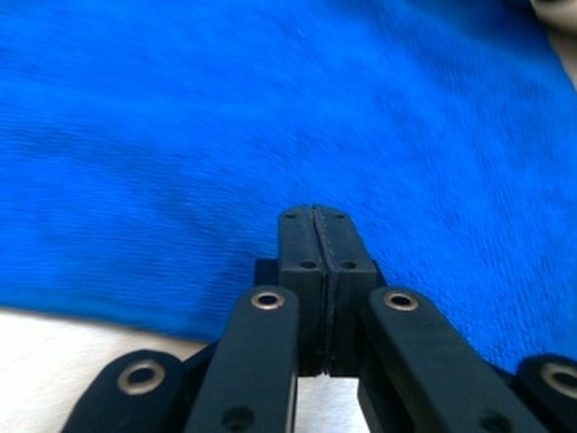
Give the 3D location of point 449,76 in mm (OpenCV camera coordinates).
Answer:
(81, -71, 200)

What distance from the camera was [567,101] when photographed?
0.20 metres

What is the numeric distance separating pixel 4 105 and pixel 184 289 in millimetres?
88

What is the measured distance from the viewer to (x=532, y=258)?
0.513ft

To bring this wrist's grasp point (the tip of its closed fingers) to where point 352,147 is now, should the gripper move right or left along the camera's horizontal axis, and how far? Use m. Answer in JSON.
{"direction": "right", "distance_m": 0.022}

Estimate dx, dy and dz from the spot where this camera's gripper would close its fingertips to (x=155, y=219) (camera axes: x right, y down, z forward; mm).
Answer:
(-49, -7, 15)

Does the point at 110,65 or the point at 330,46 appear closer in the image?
the point at 110,65

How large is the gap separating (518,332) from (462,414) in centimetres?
9.9

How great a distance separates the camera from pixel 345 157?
16.3 centimetres

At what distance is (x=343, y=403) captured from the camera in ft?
0.39

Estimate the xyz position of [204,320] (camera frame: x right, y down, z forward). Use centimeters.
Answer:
(-2.2, 2.7, 10.1)

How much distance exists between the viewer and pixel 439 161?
17.3 centimetres

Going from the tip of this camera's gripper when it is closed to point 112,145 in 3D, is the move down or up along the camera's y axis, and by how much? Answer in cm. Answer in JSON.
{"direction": "up", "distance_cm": 3.1}

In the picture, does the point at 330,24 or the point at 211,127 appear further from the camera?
the point at 330,24

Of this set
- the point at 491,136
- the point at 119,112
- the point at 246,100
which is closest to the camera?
the point at 119,112

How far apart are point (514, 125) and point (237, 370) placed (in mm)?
190

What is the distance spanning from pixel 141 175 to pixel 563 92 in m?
0.21

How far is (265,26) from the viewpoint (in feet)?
0.62

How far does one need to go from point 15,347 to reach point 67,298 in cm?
1.8

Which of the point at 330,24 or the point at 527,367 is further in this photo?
the point at 330,24

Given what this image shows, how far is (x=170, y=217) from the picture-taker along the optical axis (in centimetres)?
13.1

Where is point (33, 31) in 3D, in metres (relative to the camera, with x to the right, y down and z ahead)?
(-0.103, -0.074, 0.152)

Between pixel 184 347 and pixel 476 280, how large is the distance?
109mm

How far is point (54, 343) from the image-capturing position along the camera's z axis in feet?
0.36

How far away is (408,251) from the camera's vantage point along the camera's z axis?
14.8cm

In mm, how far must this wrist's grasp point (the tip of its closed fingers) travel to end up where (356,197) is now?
49

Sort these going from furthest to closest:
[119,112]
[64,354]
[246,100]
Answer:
1. [246,100]
2. [119,112]
3. [64,354]
